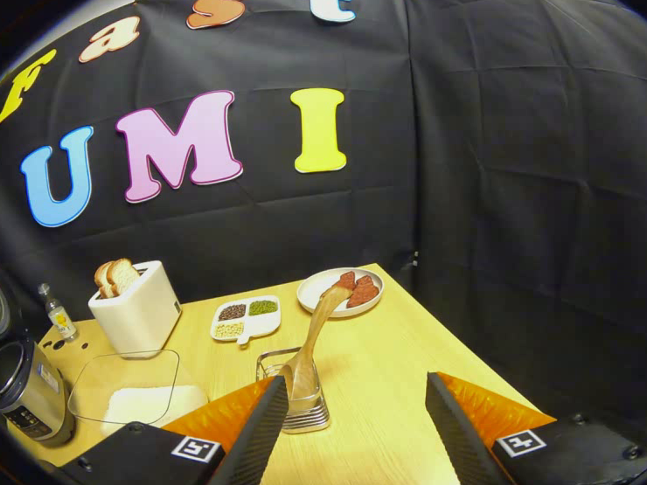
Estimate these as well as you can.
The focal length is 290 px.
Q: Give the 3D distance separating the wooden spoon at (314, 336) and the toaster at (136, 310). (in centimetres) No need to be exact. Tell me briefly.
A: Just about 38 cm.
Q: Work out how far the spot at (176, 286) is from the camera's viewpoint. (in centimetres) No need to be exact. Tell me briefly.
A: Its depth is about 78 cm.
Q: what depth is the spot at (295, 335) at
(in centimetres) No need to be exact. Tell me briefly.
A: That's 52 cm.
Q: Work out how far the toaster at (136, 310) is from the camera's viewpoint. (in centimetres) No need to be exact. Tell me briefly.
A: Maybe 45 cm.
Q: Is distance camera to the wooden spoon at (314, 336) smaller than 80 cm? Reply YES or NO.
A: YES
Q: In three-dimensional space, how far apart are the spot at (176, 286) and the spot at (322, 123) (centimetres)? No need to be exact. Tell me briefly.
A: Best guess: 72 cm.
